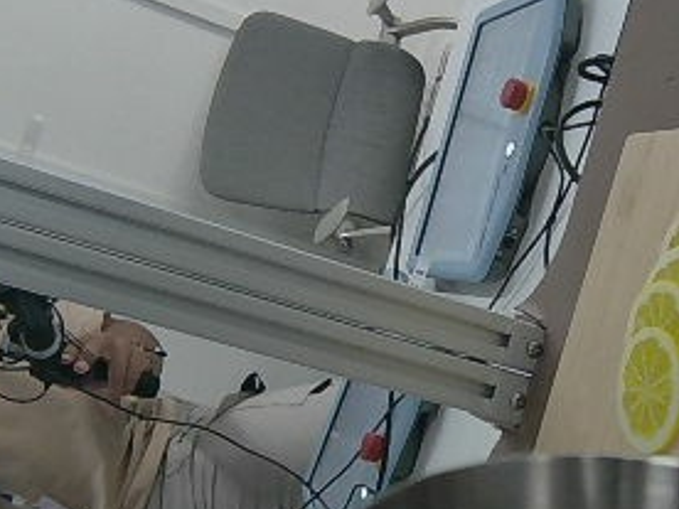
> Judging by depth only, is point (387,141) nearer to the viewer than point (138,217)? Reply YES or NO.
NO
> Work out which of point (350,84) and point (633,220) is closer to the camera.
point (633,220)
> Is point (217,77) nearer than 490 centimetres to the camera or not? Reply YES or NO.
YES
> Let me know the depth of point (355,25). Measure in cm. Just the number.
270
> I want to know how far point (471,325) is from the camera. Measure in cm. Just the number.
67
